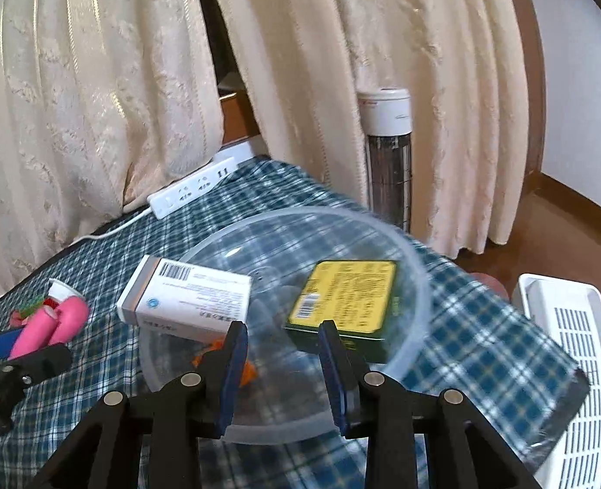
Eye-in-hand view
Depth to the spot at pixel (x=237, y=304), please. Roughly is fine. Reply in plain English. Around 21cm.
How far back from the spot at pixel (x=277, y=453) is the spot at pixel (x=284, y=299) along the optical axis? Roughly is fine. Reply in plain English. Looks like 10cm.
Compared with the spot at pixel (x=224, y=132), is the spot at pixel (x=392, y=313) closer to the camera? Yes
Determine whether the spot at pixel (x=104, y=229) or the spot at pixel (x=205, y=369) is closer to the camera. Reply in plain English. The nearer one is the spot at pixel (x=205, y=369).
Estimate how far the spot at pixel (x=277, y=453) lies from the spot at pixel (x=392, y=313) in the physical scene. Roughly is fine. Reply in plain English. Straight line: 11cm.
